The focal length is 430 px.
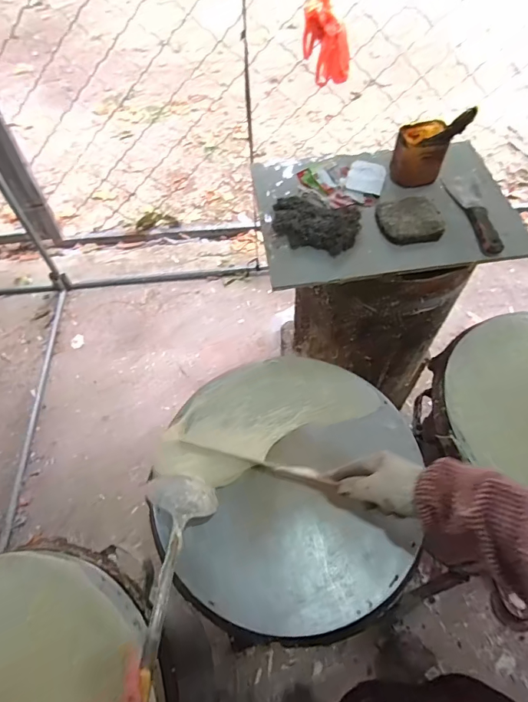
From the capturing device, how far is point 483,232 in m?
0.750

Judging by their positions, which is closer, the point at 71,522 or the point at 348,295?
the point at 348,295

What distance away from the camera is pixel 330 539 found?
0.590m

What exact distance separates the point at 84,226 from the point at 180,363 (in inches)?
45.11

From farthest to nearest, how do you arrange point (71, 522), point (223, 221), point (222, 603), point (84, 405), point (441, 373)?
point (223, 221), point (84, 405), point (71, 522), point (441, 373), point (222, 603)

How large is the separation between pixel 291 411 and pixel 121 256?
5.395 ft

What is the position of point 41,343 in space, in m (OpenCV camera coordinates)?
(-0.916, -0.033, 1.790)

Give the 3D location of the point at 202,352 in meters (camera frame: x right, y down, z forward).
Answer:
(-0.247, 0.002, 1.723)

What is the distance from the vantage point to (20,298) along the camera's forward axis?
1.892m

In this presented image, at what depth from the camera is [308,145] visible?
8.181 feet

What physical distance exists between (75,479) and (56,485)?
6.5 centimetres

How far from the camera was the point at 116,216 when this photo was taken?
2.278 m

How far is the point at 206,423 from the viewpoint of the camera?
26.83 inches

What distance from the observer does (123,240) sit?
2193 millimetres

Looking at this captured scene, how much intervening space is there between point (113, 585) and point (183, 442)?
0.198 m

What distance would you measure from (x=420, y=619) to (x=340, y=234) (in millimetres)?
1163

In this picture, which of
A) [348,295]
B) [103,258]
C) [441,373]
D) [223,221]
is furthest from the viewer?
[223,221]

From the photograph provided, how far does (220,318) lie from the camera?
1805mm

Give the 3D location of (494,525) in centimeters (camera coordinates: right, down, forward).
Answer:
(22.7, 17.1, 42.3)

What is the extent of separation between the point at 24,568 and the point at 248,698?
2.958ft

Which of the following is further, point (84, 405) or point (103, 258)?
point (103, 258)

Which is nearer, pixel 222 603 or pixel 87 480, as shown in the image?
pixel 222 603

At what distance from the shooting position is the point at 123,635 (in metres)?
0.531
